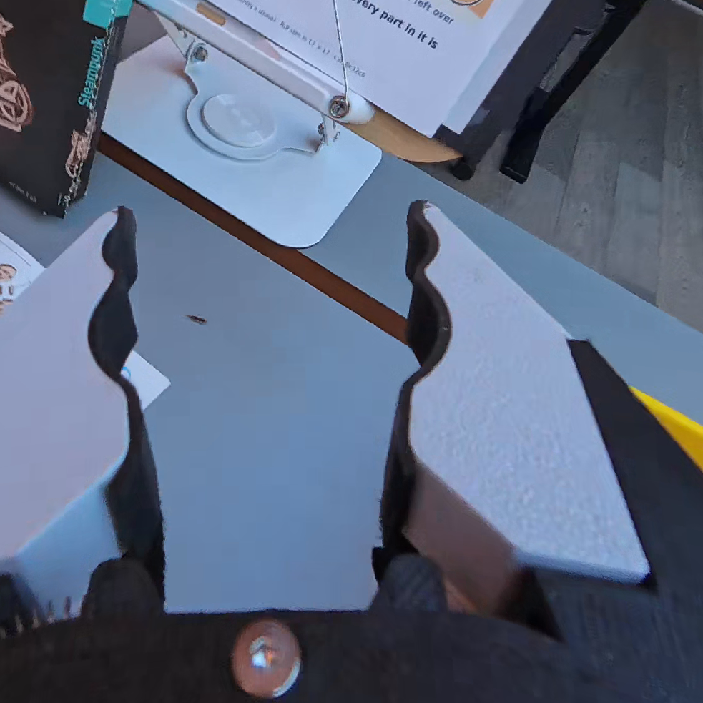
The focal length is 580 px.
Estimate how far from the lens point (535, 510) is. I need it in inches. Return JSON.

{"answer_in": 2.9}

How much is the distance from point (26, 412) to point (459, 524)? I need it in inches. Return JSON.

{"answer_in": 2.3}

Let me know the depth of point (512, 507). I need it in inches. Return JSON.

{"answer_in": 2.9}

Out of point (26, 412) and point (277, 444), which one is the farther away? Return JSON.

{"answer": "point (277, 444)"}

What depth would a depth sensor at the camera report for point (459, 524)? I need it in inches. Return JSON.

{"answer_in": 2.9}

